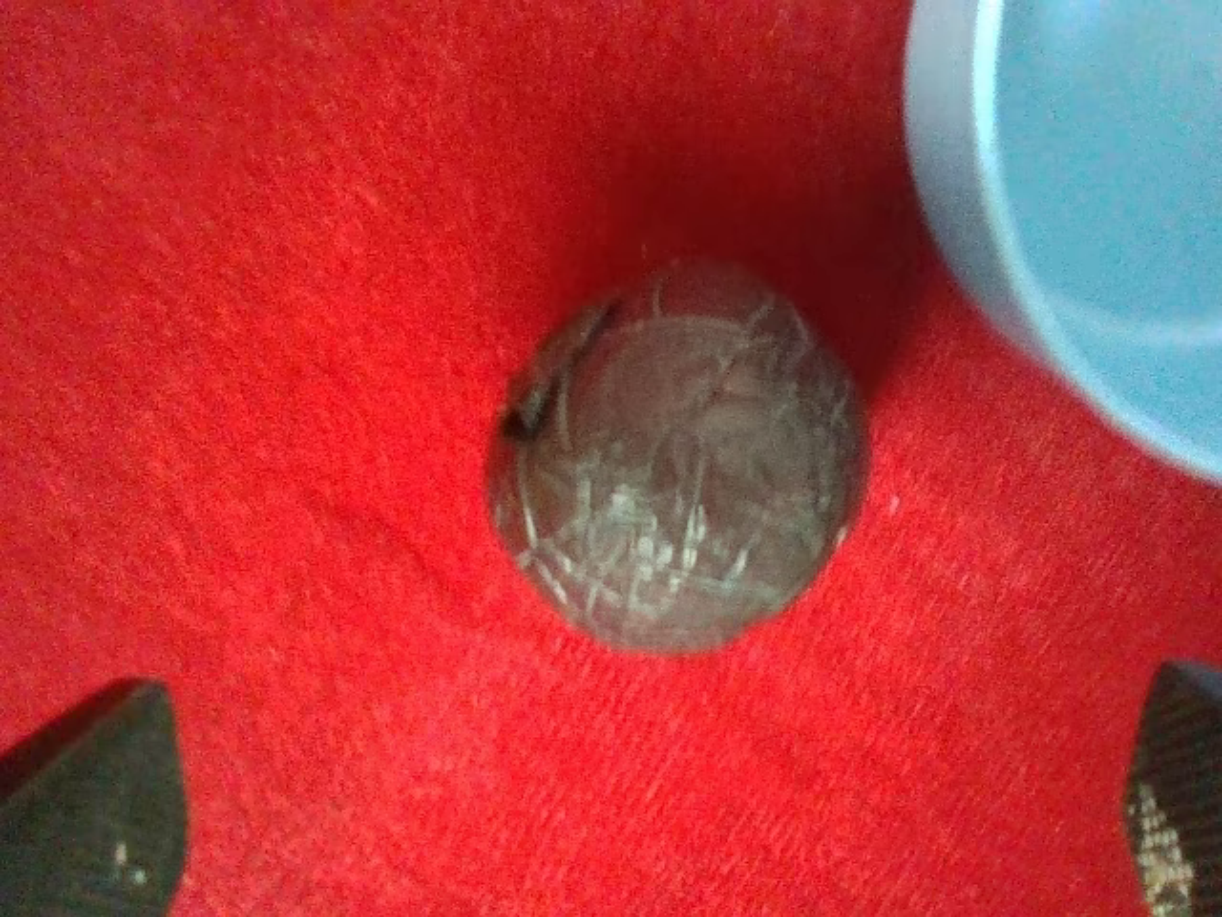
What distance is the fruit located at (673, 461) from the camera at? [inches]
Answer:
6.1 in from the camera.
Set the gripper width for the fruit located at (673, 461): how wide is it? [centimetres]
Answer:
It measures about 5.3 cm.
